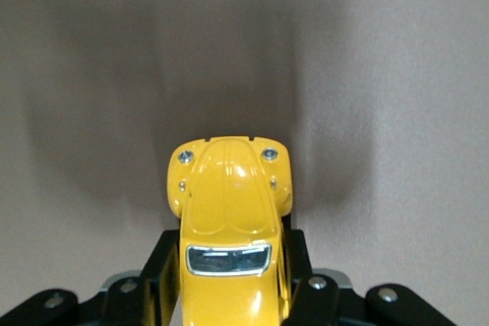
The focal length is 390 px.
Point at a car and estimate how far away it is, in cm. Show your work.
Position in the image: (229, 182)
Edge pixels: (179, 241), (282, 241)
Span in pixels = 282 − 179 = 103 px
True span ≈ 3.4 cm
Distance from the camera = focal length × true span ÷ span in pixels = 390 × 3.4 ÷ 103 = 12.9 cm
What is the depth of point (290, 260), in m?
0.132
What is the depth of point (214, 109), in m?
0.158
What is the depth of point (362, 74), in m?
0.153
